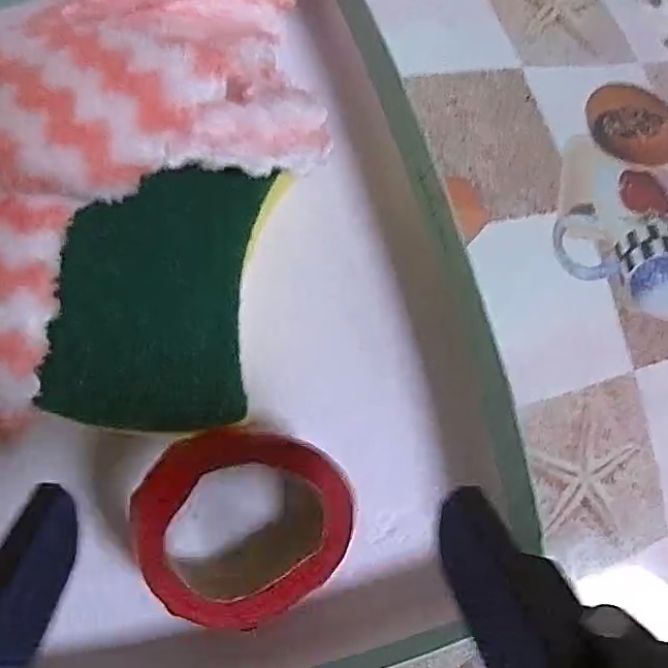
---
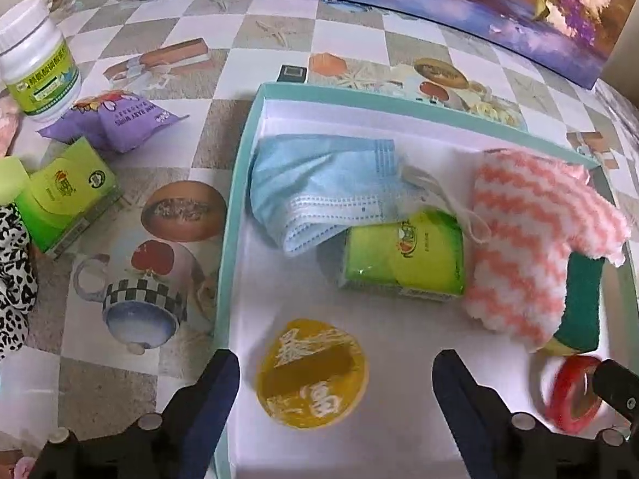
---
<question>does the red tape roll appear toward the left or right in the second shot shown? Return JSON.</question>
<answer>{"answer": "right"}</answer>
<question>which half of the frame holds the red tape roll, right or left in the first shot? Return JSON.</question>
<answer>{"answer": "left"}</answer>
